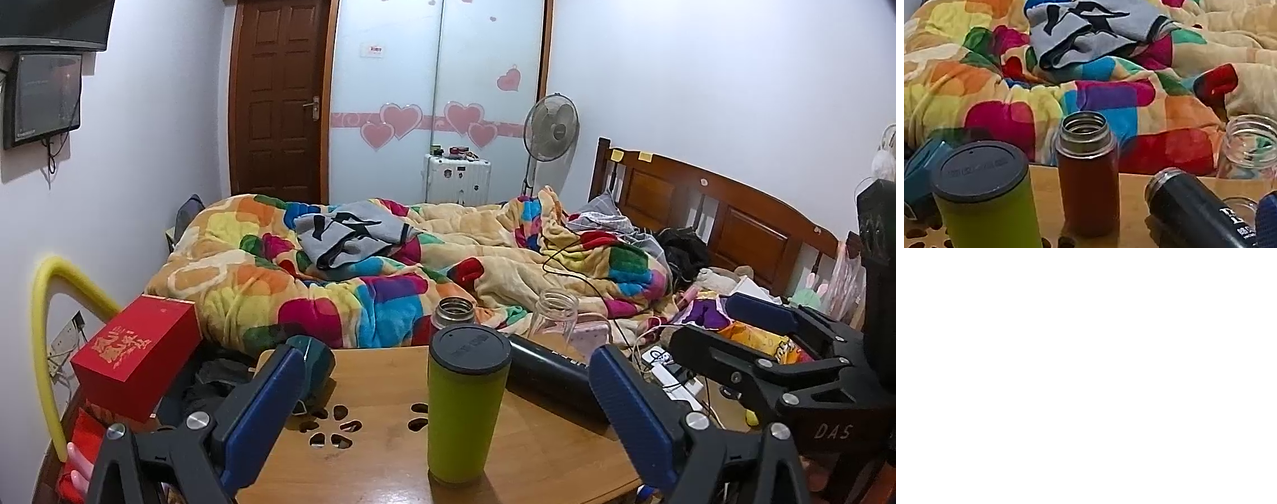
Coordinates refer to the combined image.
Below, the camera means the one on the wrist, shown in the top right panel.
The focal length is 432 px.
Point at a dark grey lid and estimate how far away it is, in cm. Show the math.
Location: (983, 173)
Opposite edges: (930, 180), (1028, 162)
Span in pixels = √((1028 − 930)² + (180 − 162)²) = 100 px
Real span ≈ 6.4 cm
Distance from the camera = focal length × real span / span in pixels = 432 × 6.4 / 100 = 27.6 cm
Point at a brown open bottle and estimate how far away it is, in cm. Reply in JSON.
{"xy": [1086, 173], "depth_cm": 40.1}
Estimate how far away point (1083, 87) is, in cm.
80.1
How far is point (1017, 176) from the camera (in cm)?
25.8
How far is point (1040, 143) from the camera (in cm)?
74.4
